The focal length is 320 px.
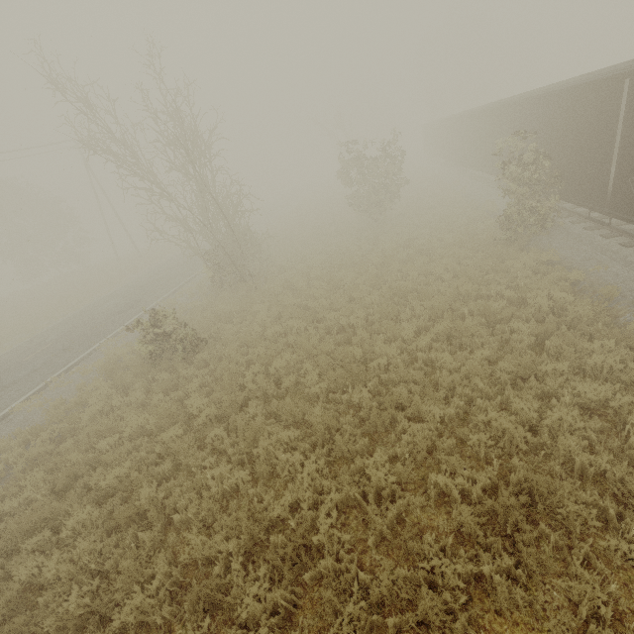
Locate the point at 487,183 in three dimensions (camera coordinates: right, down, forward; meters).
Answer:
(12.48, -9.73, 23.16)

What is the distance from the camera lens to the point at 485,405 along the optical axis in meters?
6.46

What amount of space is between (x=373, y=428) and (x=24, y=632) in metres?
6.68

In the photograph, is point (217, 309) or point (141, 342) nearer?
point (141, 342)

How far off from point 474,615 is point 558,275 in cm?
972

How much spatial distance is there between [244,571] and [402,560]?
8.47 ft

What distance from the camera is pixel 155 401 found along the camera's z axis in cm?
927

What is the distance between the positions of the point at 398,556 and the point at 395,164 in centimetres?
2070

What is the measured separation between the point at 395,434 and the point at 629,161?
9.74 m

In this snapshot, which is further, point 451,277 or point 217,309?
point 217,309

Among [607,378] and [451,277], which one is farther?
[451,277]

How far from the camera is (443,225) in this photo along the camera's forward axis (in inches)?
707

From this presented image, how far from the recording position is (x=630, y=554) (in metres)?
4.20

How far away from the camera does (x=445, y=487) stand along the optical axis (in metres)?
5.34

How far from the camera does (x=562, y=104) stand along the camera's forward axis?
11.3m

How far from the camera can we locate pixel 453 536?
4.88 m

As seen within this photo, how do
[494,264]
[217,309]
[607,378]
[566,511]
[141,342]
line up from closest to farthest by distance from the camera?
[566,511], [607,378], [141,342], [494,264], [217,309]

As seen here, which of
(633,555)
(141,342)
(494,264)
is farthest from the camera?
(494,264)

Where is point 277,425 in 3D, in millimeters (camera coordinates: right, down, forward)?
(-929, 2576, 7527)

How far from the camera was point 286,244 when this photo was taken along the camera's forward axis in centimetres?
2252

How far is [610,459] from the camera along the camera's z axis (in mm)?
5293
